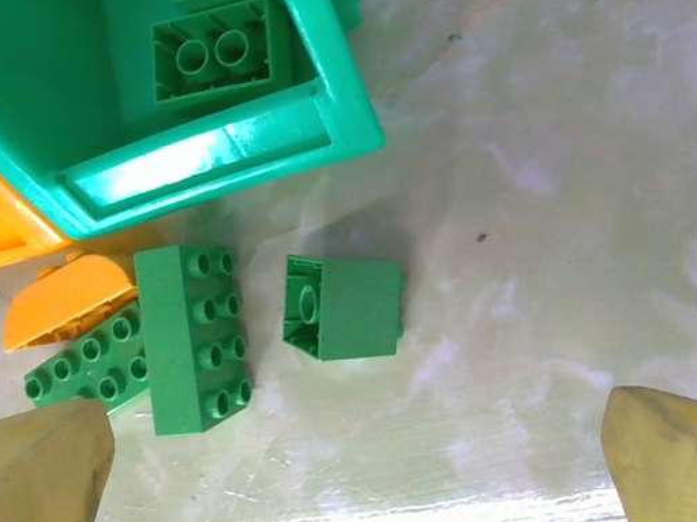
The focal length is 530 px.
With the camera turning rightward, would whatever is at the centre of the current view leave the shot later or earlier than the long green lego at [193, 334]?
later
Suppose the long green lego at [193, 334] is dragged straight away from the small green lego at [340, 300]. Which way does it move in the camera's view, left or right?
left
